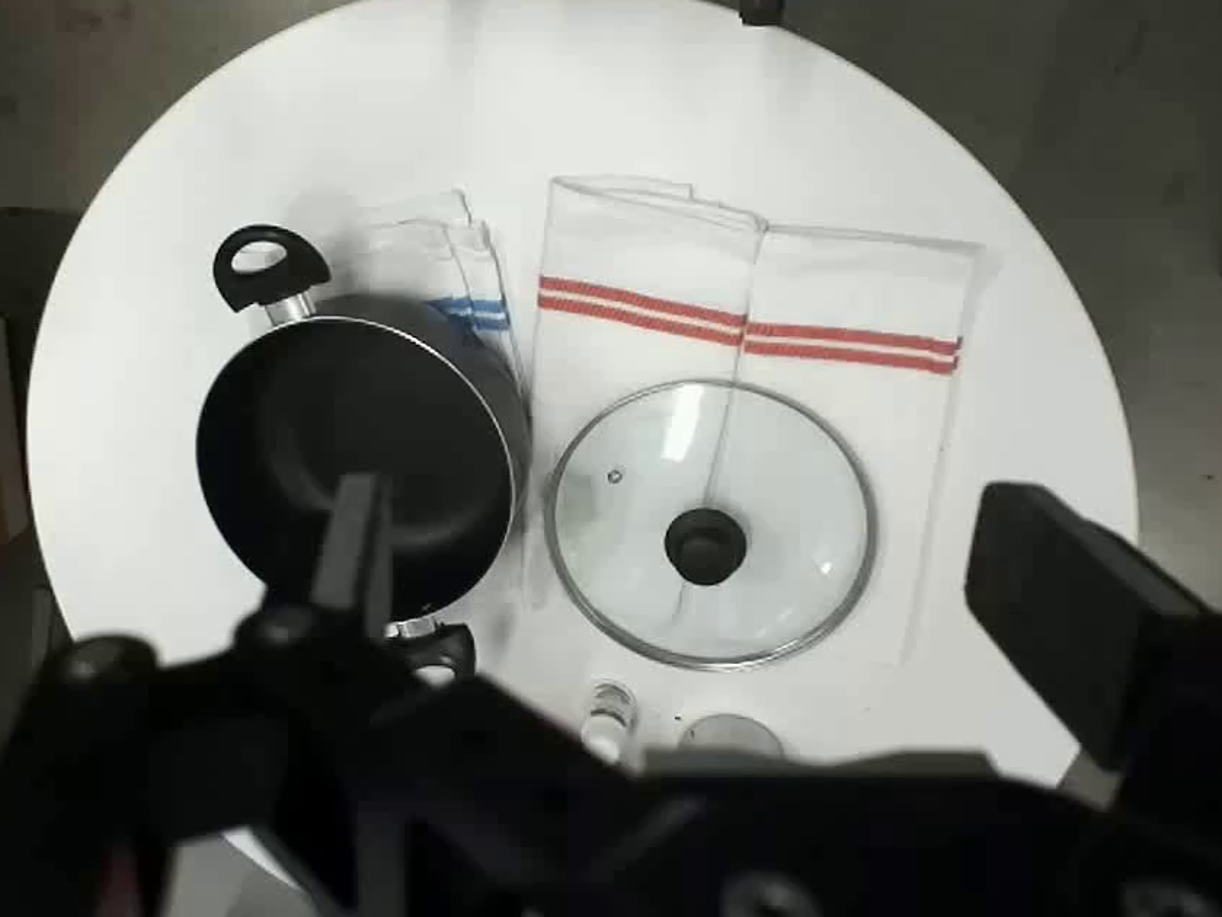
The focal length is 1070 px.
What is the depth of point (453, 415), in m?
0.856
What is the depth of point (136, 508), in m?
0.987
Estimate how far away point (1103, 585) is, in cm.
12.9
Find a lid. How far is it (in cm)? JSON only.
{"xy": [707, 540], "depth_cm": 78.4}
